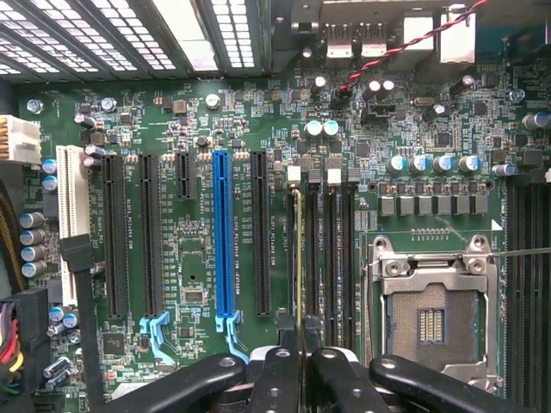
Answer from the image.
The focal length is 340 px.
Prompt: What depth does the camera see point (153, 86) at?
Response: Approximately 190mm

Prompt: How far back from the lens is the ram at pixel (298, 259)?
Response: Approximately 174mm

Prompt: the depth at point (129, 390)?
Response: Approximately 191mm

Prompt: i need the depth for point (410, 313)
Response: Approximately 191mm

Prompt: i need the depth for point (17, 342)
Response: Approximately 160mm

